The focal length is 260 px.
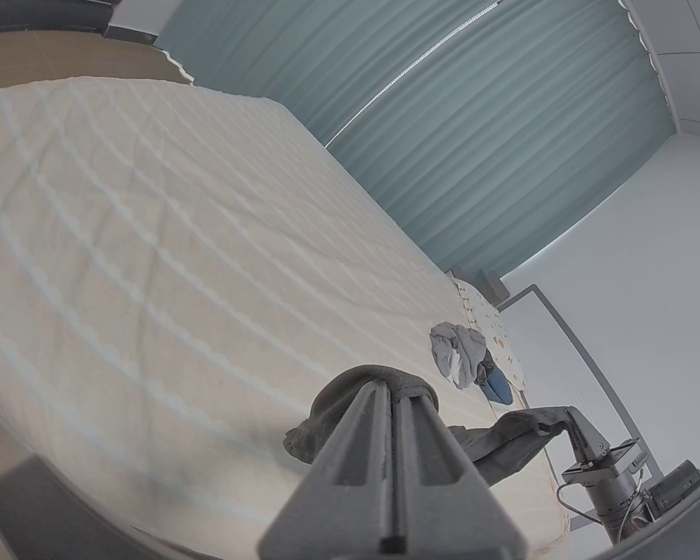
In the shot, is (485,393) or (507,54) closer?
(485,393)

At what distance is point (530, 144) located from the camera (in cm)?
130.8

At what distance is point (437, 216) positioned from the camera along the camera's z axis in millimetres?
1709

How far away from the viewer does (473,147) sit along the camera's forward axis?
140.2 cm

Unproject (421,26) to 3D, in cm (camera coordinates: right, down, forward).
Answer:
(36.6, -149.5, 103.9)

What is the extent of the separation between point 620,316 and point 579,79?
5.224 feet

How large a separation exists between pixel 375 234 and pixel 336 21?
54.33 inches

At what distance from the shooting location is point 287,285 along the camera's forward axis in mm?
477

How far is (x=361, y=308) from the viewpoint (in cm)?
61.3

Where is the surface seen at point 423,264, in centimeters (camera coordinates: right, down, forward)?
(39.1, -8.2, 133.8)

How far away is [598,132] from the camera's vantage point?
1.123 metres

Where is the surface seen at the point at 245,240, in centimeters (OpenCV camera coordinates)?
(-19.3, -6.9, 45.9)

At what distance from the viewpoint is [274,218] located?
56.1 cm

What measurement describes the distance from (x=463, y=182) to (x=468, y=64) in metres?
0.781

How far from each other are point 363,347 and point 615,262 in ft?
5.754

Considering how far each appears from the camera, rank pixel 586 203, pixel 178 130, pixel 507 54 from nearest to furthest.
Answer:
pixel 178 130, pixel 507 54, pixel 586 203

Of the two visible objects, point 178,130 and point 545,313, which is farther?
point 545,313

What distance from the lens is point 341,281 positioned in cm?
62.6

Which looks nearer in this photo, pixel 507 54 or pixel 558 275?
pixel 507 54

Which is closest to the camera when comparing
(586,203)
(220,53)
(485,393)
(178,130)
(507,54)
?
(178,130)

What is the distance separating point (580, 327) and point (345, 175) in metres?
1.601

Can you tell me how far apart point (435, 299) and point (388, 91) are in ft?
4.153

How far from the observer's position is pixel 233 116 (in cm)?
69.4
